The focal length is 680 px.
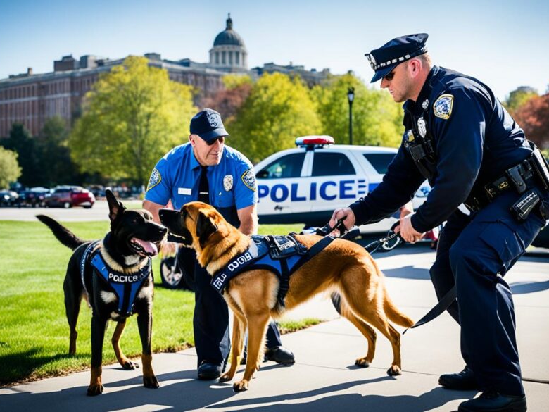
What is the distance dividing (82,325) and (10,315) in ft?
3.05

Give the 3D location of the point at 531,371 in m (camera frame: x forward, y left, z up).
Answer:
(4.71, -1.79, -1.15)

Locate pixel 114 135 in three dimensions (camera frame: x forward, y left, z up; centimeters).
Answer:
(5929, 1392, 612)

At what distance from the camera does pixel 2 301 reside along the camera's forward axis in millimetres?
8210

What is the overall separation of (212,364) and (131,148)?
56.2 m

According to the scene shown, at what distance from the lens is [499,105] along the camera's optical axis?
3804mm

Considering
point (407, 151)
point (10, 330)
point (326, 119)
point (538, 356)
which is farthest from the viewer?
point (326, 119)

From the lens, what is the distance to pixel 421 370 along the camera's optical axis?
16.1 ft

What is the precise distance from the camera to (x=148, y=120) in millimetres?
59191

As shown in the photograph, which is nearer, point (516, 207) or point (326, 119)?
point (516, 207)

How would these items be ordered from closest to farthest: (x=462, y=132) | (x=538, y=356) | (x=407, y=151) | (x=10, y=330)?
(x=462, y=132)
(x=407, y=151)
(x=538, y=356)
(x=10, y=330)

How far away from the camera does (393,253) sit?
12.6 meters

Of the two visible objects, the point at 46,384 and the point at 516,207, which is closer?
the point at 516,207

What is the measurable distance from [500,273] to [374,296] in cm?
107

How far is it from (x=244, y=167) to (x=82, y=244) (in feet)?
4.67

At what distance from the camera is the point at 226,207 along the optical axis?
5208mm

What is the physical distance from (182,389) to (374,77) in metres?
2.42

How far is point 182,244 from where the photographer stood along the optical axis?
16.3 feet

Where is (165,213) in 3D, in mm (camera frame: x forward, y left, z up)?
(4704, 755, -49)

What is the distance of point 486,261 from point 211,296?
2.20 metres

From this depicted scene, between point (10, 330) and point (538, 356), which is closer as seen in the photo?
point (538, 356)

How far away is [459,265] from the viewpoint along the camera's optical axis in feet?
12.2

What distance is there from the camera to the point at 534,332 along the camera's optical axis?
5.95 m
